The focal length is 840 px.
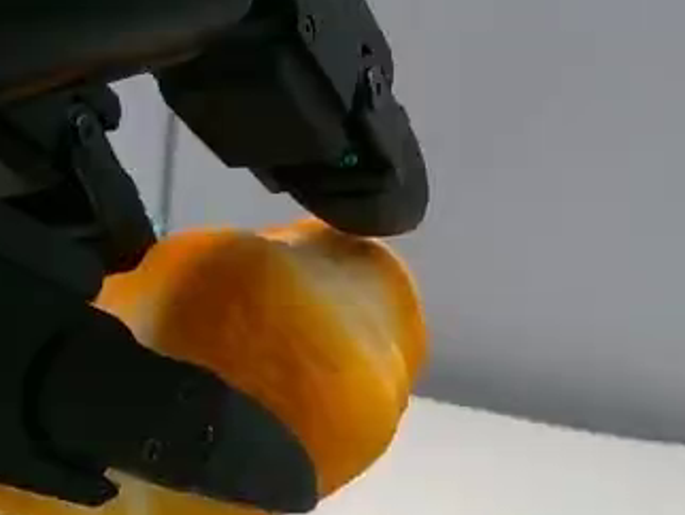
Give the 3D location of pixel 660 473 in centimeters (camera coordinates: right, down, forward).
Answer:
(14.4, 9.9, 39.7)

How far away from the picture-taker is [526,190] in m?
0.43

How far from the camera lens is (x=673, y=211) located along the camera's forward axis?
42.6 centimetres

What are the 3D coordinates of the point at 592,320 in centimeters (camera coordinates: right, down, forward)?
(12.7, 3.2, 44.5)

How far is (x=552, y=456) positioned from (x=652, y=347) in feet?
0.29

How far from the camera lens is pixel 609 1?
40.8cm

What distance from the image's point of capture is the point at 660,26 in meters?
0.41

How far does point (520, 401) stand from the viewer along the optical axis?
1.507ft

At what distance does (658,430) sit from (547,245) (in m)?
0.11

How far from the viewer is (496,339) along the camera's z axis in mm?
455

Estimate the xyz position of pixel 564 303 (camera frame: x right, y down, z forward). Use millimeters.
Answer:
(113, 23, 445)

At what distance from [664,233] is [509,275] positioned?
78 millimetres

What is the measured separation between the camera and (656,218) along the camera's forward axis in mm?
428

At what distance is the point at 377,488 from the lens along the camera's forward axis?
34.4 centimetres

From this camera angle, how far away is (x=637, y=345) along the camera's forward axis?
44.5 centimetres

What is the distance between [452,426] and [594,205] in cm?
13.2

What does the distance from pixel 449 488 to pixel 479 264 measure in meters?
0.14

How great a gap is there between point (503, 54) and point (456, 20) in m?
0.03
